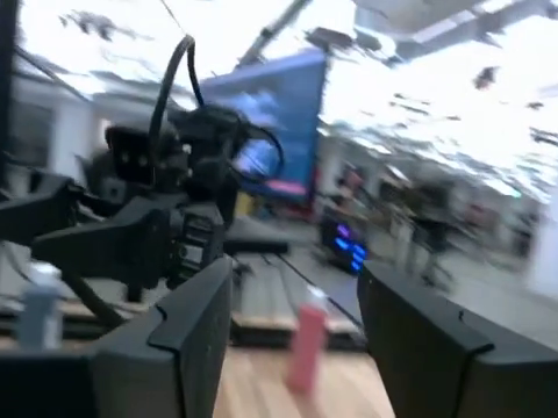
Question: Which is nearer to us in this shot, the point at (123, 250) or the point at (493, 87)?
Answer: point at (123, 250)

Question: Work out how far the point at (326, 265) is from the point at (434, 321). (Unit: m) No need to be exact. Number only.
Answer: 5.6

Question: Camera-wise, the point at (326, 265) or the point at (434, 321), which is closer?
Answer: point at (434, 321)

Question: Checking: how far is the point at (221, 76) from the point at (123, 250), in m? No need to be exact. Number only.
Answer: 1.2

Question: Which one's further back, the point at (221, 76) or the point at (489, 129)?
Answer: point at (489, 129)

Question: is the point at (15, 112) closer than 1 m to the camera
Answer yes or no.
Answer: yes

